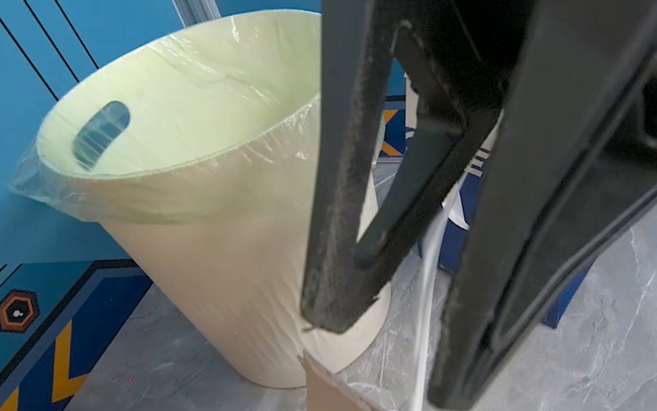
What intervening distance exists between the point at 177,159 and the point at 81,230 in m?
0.184

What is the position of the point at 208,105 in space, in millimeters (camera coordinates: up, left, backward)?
(105, 130, -558)

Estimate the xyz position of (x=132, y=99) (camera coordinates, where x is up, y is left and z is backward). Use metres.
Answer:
(0.100, 0.192, -0.514)

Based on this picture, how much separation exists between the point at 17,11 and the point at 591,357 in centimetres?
71.6

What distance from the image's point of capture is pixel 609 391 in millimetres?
403

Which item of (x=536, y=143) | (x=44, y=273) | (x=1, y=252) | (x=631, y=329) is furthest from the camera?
(x=44, y=273)

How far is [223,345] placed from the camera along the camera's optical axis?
1.575 feet

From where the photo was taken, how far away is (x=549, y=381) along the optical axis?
429 mm

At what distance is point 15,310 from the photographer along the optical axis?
57.3 centimetres

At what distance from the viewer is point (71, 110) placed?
459mm

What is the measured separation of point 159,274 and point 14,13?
14.14 inches

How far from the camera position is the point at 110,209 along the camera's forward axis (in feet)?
1.135

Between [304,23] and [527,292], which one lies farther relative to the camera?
[304,23]

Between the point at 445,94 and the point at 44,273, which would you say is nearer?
the point at 445,94

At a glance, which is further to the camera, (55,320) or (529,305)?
(55,320)

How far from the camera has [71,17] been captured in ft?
2.078

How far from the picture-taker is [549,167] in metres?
0.065

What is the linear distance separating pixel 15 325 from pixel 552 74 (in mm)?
645

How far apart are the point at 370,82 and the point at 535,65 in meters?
0.036

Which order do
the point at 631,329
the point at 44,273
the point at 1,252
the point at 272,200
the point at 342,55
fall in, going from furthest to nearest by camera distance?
the point at 44,273
the point at 1,252
the point at 631,329
the point at 272,200
the point at 342,55

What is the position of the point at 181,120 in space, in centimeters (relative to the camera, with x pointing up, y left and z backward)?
(8.7, 15.6, -55.0)

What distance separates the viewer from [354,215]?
9.8 centimetres
